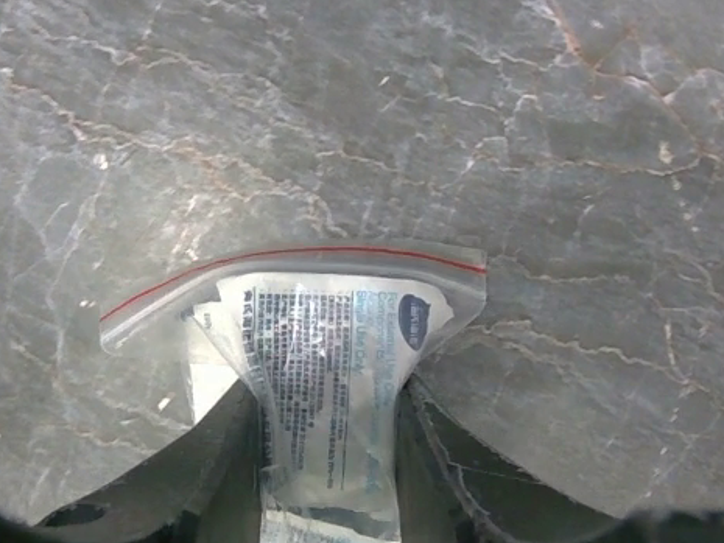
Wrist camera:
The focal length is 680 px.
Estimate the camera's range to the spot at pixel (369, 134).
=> Roughly 152 millimetres.
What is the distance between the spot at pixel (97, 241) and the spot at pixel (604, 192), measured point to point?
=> Roughly 116 millimetres.
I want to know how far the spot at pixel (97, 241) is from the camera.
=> Roughly 157 millimetres.
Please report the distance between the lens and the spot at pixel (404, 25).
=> Roughly 150 millimetres.
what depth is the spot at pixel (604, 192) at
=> Roughly 150 millimetres.
